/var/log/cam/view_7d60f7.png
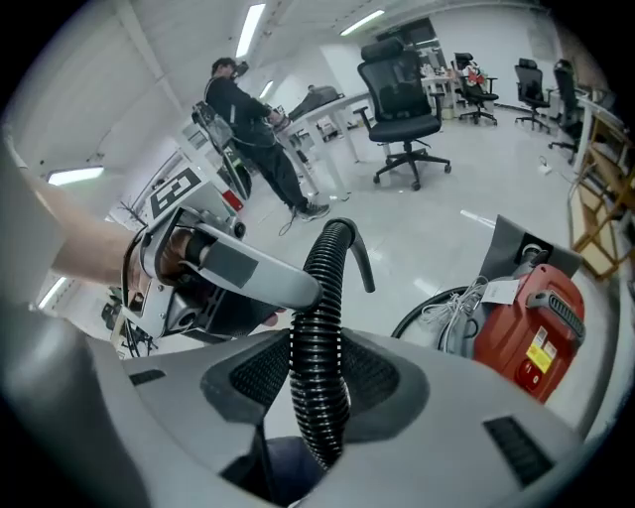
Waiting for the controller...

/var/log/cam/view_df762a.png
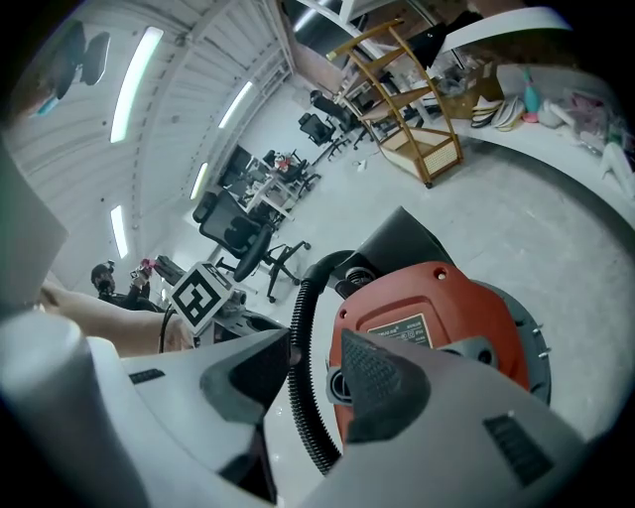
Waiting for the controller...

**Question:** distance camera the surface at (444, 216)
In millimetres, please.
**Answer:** 544

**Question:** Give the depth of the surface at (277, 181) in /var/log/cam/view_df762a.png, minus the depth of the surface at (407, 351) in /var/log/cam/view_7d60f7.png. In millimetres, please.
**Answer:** 2997

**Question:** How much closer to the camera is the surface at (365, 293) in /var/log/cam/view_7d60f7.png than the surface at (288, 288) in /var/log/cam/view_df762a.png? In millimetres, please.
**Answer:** 613

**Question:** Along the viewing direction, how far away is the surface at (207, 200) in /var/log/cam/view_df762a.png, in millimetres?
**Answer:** 1243

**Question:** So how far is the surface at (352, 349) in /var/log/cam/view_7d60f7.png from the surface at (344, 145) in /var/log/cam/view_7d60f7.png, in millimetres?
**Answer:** 3233

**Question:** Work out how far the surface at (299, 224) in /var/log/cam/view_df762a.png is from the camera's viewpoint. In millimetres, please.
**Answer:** 2112

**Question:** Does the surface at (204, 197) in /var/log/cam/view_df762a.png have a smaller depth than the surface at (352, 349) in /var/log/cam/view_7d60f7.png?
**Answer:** no

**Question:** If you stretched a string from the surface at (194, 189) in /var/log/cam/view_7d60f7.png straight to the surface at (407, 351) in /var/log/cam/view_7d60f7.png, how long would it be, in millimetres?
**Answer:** 181

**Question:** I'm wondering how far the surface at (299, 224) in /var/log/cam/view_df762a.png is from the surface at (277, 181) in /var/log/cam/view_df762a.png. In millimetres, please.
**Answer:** 1672

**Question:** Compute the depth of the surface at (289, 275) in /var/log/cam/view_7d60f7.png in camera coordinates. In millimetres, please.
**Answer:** 88

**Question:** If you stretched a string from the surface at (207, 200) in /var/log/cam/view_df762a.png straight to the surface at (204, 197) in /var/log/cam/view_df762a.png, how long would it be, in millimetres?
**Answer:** 46

